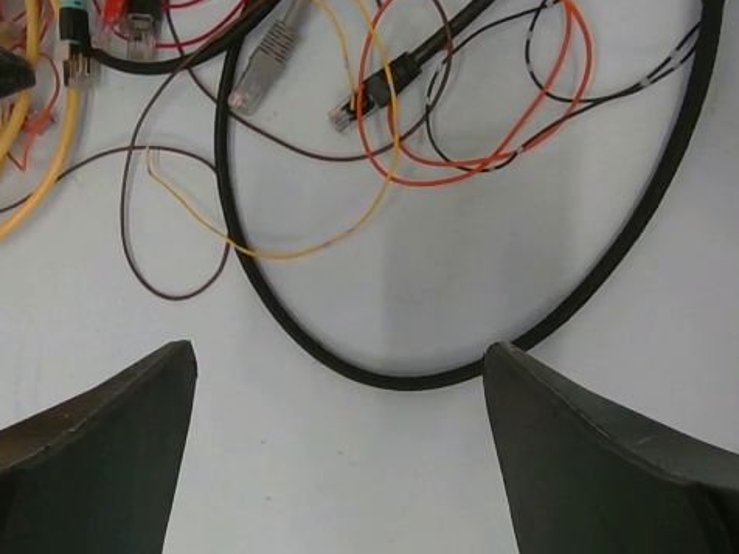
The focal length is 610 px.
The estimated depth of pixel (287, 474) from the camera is 11 in.
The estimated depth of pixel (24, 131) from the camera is 13 in.
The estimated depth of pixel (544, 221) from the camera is 9 in.
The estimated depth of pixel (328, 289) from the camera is 11 in.
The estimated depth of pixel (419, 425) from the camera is 10 in.
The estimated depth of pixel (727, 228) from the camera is 9 in.
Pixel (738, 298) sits 9 in from the camera.
